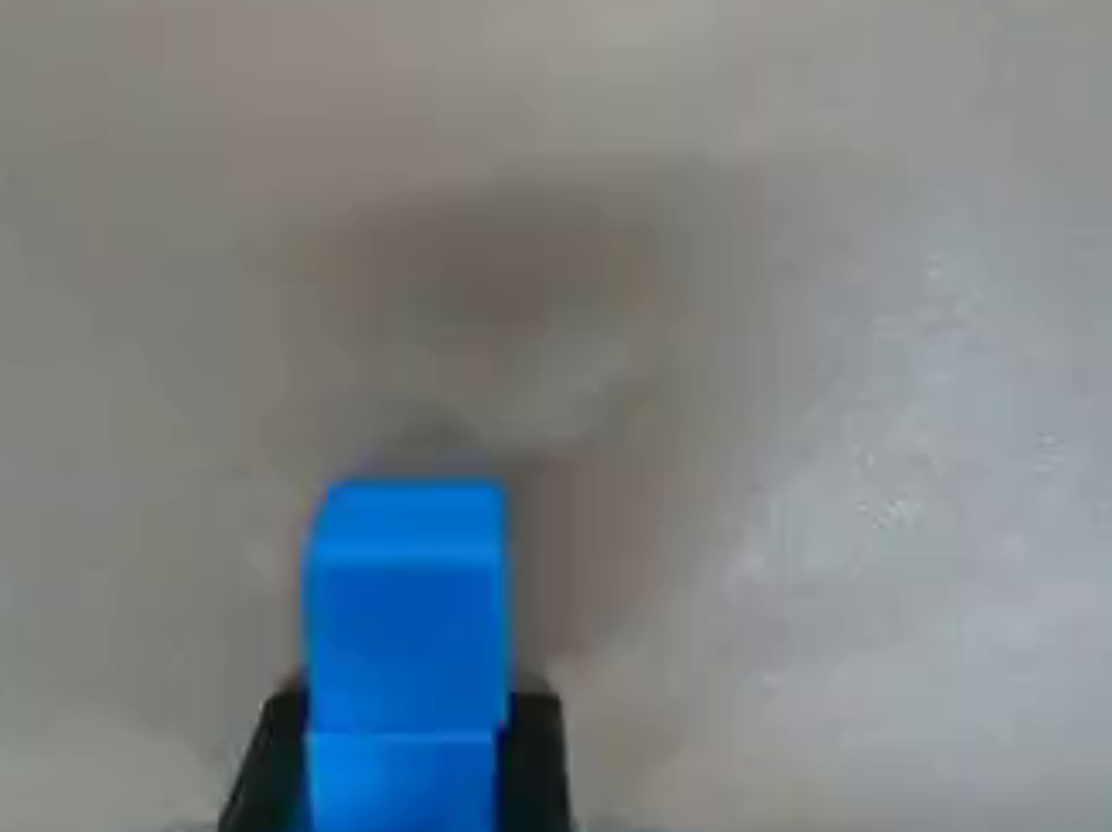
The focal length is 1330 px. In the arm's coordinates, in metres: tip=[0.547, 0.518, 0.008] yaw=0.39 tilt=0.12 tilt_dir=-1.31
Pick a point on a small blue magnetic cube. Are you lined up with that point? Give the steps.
Small blue magnetic cube: pixel (407, 571)
Going straight down, the gripper lands at: (423, 751)
Error right in the picture ≈ 0.000 m
Error up in the picture ≈ 0.030 m
Picture right, in the arm's axes = (cos(yaw), sin(yaw)) = (cos(0.39), sin(0.39)) = (0.925, 0.380)
Picture up, in the arm's axes = (-sin(yaw), cos(yaw)) = (-0.380, 0.925)
Move = error right × picture right + error up × picture up = 0.000 × (0.925, 0.380) + 0.030 × (-0.380, 0.925) = (-0.011, 0.028) m
Goal = tip + move = (0.547, 0.518) + (-0.011, 0.028) = (0.536, 0.546) m
Distance to move = √((-0.011)² + 0.028²) = 0.030 m
Lined up (within 0.02 m)? 0.030 ≥ 0.02, so no
